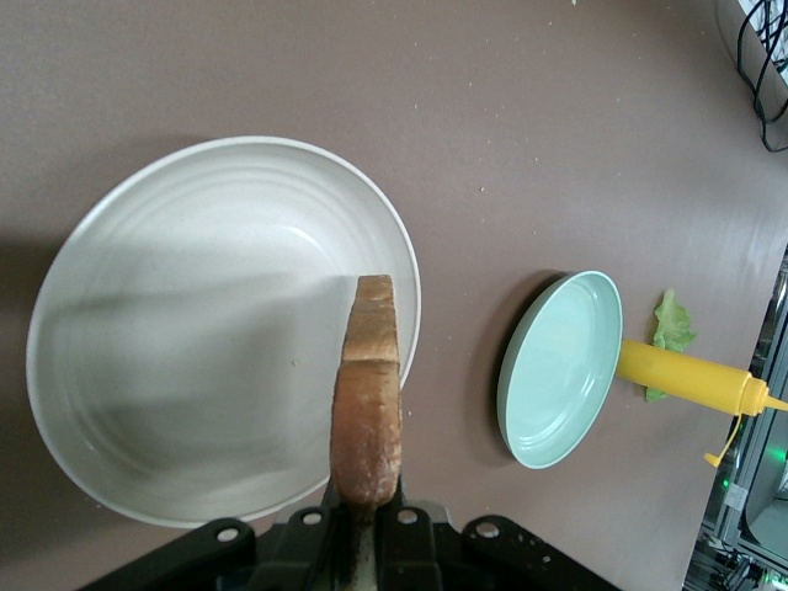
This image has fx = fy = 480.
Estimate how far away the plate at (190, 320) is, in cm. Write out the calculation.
Real span ≈ 19.7 cm
Opposite edges: (91, 494), (350, 163)
Span in pixels = √((350 - 91)² + (494 - 163)²) = 420 px
Depth = focal length · real span / span in pixels = 480 · 19.7 / 420 = 22.5 cm
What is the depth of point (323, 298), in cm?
28.8
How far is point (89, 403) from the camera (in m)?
0.211
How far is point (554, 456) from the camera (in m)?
0.501
